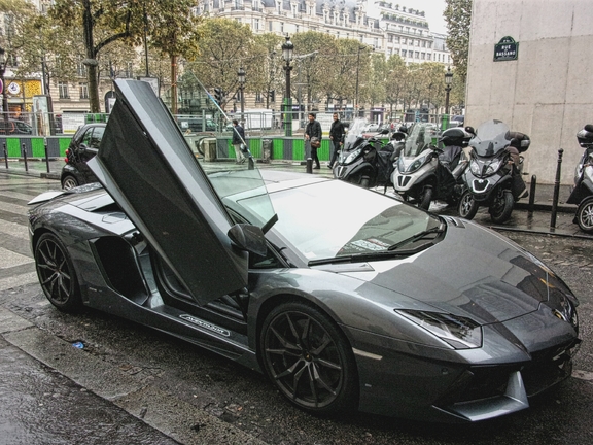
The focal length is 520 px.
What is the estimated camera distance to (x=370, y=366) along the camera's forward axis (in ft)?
8.77

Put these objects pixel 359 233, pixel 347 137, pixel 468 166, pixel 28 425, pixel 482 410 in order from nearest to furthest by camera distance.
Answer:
pixel 482 410 < pixel 28 425 < pixel 359 233 < pixel 468 166 < pixel 347 137

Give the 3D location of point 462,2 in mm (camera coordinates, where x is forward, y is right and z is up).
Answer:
(35984, 11497, 15201)

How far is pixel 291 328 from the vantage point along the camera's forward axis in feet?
9.78

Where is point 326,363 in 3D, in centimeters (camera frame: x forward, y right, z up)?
(285, 17, -77)

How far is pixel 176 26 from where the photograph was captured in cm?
1914

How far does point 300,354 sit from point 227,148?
1.38m

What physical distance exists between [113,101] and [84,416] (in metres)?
1.89

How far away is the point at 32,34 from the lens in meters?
38.2

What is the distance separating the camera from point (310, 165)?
1442cm

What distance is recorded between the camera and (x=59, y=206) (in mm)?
4698

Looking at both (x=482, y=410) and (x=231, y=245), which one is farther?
(x=231, y=245)

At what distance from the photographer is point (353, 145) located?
11114mm

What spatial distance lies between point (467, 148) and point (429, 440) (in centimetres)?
1236

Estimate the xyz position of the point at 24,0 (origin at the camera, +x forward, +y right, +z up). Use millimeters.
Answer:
(38763, -20357, 16584)

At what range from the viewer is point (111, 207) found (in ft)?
14.7

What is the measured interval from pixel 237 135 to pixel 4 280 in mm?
3772

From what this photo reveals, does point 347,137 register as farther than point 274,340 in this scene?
Yes

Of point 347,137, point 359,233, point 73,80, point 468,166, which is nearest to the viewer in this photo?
point 359,233

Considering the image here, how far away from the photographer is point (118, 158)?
3.16m

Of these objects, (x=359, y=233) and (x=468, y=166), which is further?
(x=468, y=166)

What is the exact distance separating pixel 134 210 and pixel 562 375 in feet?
8.71

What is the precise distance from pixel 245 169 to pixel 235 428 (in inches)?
60.4
